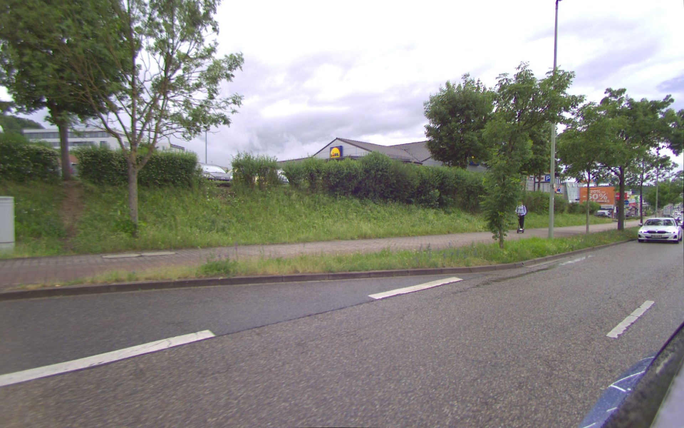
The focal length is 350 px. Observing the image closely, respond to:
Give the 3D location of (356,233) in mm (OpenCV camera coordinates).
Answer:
(837, 1002, 15360)

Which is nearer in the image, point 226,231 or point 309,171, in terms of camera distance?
point 226,231

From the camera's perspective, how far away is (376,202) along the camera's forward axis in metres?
21.6

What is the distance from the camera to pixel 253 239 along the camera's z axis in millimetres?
12613

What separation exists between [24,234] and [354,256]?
9.22 meters

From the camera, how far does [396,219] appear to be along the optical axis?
1970 centimetres

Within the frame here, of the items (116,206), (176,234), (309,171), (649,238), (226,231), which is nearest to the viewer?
(116,206)

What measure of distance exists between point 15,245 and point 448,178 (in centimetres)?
2300

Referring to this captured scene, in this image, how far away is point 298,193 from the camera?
18.6 m

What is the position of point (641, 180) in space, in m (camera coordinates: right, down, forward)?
(26.91, -2.52, 31.31)

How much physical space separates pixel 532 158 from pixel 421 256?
4144cm

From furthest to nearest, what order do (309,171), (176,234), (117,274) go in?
(309,171)
(176,234)
(117,274)

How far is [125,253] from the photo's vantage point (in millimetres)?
9232

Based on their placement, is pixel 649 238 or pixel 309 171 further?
pixel 649 238

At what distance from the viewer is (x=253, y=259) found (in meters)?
7.60

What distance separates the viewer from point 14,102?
39.1ft

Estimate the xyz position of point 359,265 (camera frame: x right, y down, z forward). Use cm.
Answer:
(50, 123, 811)

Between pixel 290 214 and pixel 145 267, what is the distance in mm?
9555

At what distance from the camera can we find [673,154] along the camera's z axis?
25.6 m

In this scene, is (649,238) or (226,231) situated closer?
(226,231)

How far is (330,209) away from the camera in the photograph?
59.8 ft

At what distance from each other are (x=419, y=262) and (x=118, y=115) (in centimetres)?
986

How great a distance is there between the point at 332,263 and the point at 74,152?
10567 millimetres
